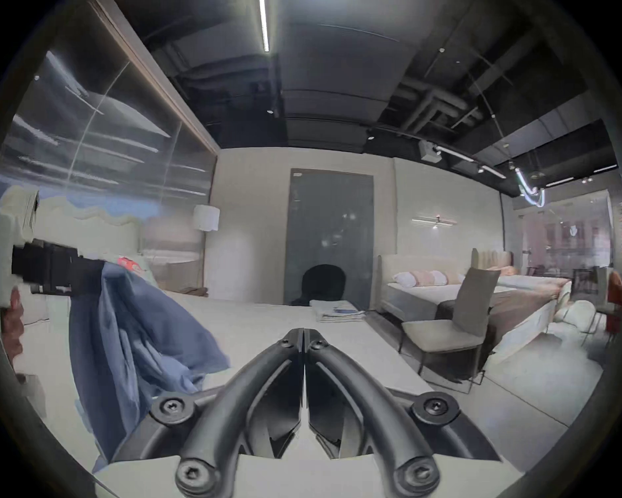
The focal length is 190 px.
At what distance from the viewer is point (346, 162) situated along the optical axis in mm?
3080

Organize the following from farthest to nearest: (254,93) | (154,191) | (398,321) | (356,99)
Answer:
(254,93)
(398,321)
(356,99)
(154,191)

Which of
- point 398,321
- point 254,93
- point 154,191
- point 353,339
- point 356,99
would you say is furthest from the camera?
point 254,93

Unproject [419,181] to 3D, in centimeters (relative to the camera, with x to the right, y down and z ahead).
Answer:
(212.2, -131.1, 313.6)

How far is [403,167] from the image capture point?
10.261 feet

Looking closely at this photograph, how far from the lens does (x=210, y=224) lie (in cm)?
219.4

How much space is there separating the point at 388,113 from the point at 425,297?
11.493 ft

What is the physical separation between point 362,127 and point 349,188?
3.447ft

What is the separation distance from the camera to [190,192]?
230.5 centimetres

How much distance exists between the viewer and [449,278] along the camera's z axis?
2.513m

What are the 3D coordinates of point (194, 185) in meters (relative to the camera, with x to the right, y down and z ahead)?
(-1.754, -0.956, 2.372)

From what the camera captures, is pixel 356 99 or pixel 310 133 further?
pixel 310 133

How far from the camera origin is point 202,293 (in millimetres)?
1777

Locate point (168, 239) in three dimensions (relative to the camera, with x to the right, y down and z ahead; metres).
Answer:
(-1.750, -0.114, 1.877)

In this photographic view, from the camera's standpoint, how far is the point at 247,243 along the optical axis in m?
2.919

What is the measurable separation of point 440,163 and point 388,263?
272.8cm

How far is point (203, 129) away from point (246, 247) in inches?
80.60

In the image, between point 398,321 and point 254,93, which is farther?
point 254,93

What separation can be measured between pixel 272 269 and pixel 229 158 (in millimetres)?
2182

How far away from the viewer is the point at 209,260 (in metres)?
2.859

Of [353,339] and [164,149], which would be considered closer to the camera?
[353,339]

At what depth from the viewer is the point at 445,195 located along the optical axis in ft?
10.363

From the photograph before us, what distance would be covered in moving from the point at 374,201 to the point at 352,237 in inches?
29.90
